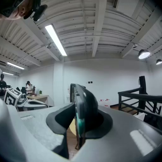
<question>Is distance camera to the spot at (67,50) smaller than 8.8 feet?</question>
<answer>Yes.</answer>
<question>depth from camera for the calculator seen at (83,107)
(in feet) Reply in plain English.</question>
<answer>0.2 feet or so.</answer>
<question>Who's farther from the camera here, the spot at (91,42) or the spot at (85,68)? Reply in plain English.</question>
<answer>The farther one is the spot at (85,68).</answer>
